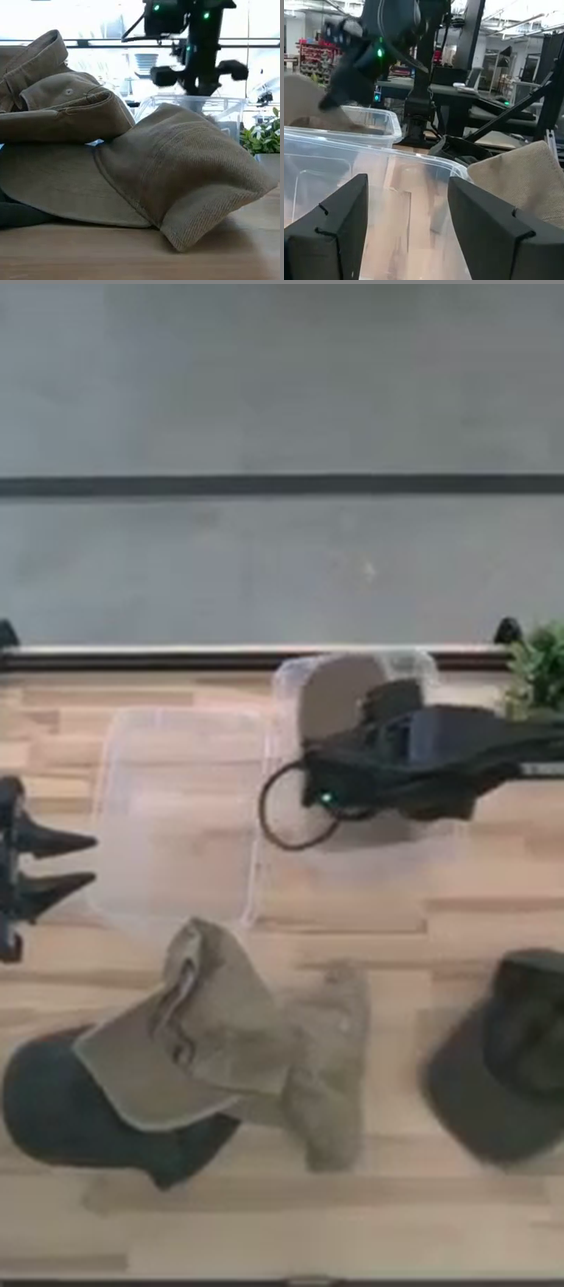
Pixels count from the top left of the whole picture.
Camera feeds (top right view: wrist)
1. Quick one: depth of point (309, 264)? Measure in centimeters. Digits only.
4.0
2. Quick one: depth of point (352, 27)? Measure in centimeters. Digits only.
33.3
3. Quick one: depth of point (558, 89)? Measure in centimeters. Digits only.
67.7
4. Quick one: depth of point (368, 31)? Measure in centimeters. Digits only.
33.3
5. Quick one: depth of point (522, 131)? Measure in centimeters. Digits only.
73.8
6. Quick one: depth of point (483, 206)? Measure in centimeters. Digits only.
8.0
